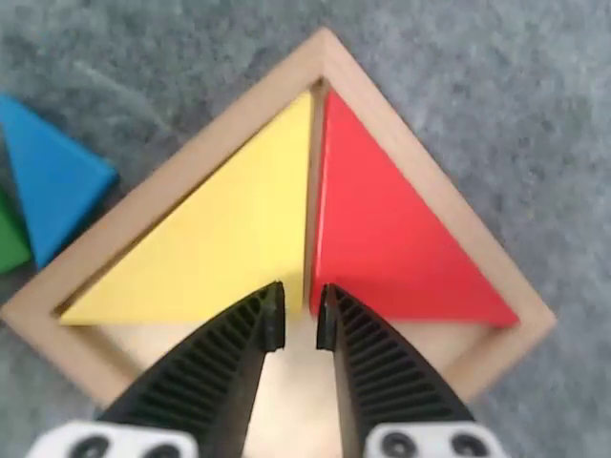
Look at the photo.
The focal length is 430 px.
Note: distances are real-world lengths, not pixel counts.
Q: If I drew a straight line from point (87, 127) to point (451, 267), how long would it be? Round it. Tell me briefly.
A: As the crow flies, point (87, 127) to point (451, 267) is 12 centimetres.
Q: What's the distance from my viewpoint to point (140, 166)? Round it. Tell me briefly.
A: The z-distance from the camera to point (140, 166) is 13 centimetres.
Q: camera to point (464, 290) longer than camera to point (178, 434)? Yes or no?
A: yes
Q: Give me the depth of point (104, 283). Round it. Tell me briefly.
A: The image puts point (104, 283) at a depth of 13 centimetres.
